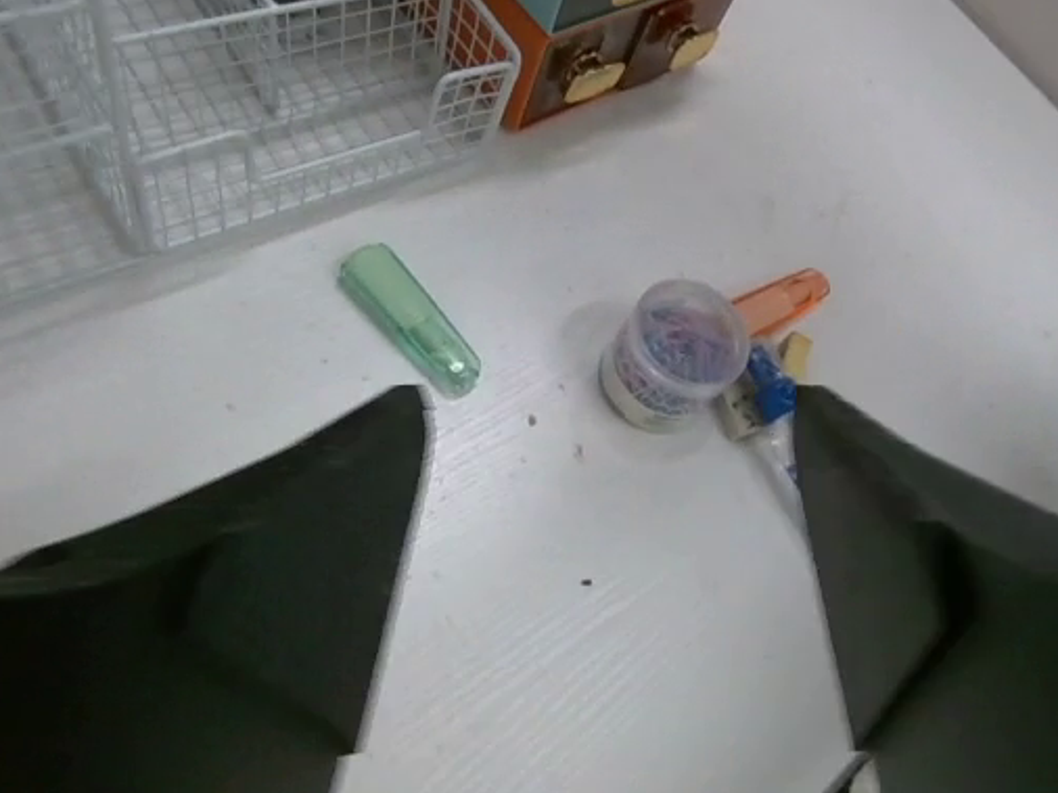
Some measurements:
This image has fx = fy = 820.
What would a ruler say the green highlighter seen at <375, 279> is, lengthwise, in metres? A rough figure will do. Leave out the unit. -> 0.09
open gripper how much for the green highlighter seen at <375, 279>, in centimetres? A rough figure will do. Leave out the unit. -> 3
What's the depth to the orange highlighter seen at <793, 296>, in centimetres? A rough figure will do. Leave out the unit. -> 47
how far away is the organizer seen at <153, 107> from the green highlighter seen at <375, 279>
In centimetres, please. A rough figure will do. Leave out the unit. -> 15
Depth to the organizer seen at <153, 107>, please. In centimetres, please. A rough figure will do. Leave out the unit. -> 41
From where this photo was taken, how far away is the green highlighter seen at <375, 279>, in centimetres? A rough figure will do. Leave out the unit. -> 39
